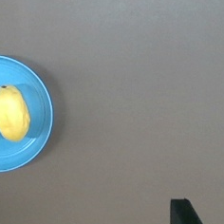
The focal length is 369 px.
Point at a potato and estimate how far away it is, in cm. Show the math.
Position in the image: (10, 114)
Opposite edges: (1, 87), (19, 141)
Apparent size = sqrt((19 - 1)^2 + (141 - 87)^2) = 57 px
True size: about 8.9 cm
Depth = focal length * true size / apparent size = 369 * 8.9 / 57 = 57.6 cm
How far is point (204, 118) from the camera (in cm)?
62.4
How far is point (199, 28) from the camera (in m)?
0.605
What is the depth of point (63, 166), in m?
0.635
